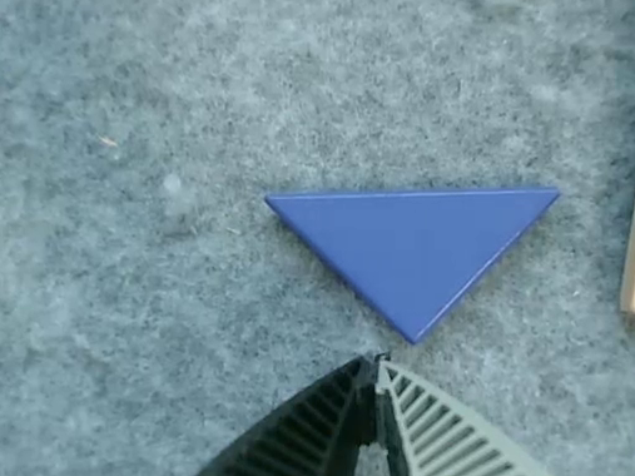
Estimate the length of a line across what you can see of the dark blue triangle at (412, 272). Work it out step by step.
Physical span ≈ 3.1 cm
Opposite edges: (411, 192), (414, 343)
Span in the image = √((414 - 411)² + (343 - 192)²) = 151 px
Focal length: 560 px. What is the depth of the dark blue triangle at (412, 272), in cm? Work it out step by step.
Depth = focal length · physical span / span in the image = 560 · 3.1 / 151 = 11.5 cm
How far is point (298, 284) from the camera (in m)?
0.128
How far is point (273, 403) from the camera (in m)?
0.128
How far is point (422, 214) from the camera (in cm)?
11.7
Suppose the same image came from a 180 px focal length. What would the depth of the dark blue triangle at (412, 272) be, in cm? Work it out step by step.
Depth = focal length · physical span / span in the image = 180 · 3.1 / 151 = 3.7 cm
